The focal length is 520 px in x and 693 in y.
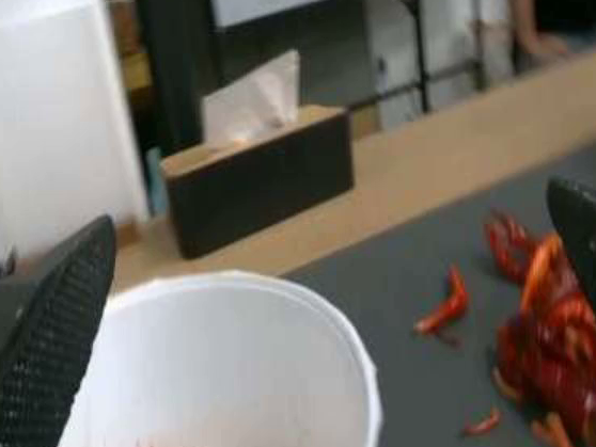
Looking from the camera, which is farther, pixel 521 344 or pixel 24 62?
pixel 24 62

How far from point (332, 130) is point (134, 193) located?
0.300m

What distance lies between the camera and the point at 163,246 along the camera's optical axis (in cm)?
61.5

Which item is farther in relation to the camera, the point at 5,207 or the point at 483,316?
the point at 5,207

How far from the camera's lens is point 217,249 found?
1.995 feet

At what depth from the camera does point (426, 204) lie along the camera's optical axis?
558 millimetres

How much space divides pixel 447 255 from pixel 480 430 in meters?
0.167

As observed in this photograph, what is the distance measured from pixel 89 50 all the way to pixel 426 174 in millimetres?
458

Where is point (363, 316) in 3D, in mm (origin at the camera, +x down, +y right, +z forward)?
(55, 53, 431)

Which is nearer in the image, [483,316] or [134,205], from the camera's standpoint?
[483,316]

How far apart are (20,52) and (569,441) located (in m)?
0.684

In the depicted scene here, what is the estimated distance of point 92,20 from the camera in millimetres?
680

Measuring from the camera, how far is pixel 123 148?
728 mm

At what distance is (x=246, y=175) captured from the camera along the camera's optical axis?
609mm

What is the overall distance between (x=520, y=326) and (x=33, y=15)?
63.9cm

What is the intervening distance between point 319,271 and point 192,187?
17.9 centimetres

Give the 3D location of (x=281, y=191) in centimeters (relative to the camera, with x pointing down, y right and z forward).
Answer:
(-3.0, -2.0, 62.8)

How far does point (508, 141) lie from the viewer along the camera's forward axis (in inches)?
25.75

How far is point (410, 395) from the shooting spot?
1.176ft

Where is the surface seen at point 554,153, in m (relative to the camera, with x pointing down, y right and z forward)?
(-0.062, 0.295, 0.606)

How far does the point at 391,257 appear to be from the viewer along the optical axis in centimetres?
48.8
